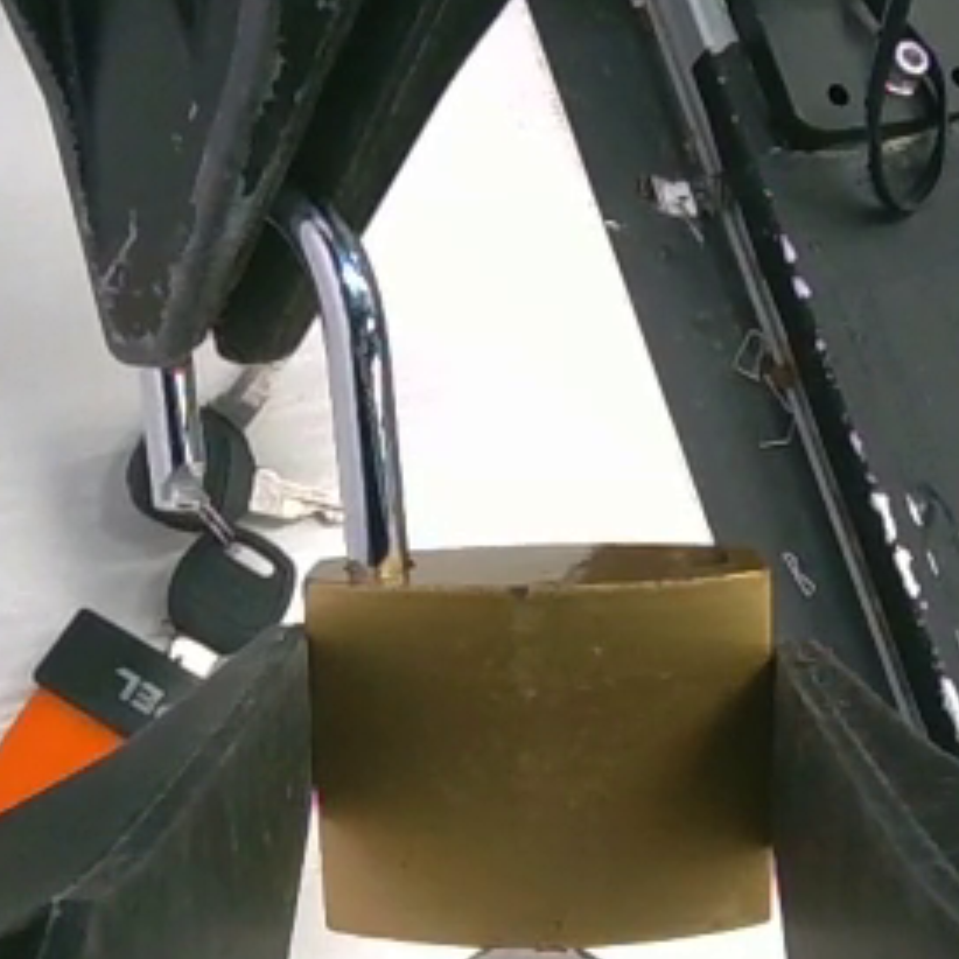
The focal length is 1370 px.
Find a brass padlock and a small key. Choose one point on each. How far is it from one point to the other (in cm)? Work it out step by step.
Brass padlock: at (544, 736), depth ≈ 13.6 cm
Small key: at (232, 586), depth ≈ 26.0 cm
Offset across the image ≈ 6.2 cm
Depth offset = 26.0 − 13.6 = 12.4 cm
Distance = √(offset across the image² + depth offset²) = √(6.2² + 12.4²) = 13.9 cm
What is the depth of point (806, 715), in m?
0.124
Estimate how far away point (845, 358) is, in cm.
33.5
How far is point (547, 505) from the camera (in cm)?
30.2
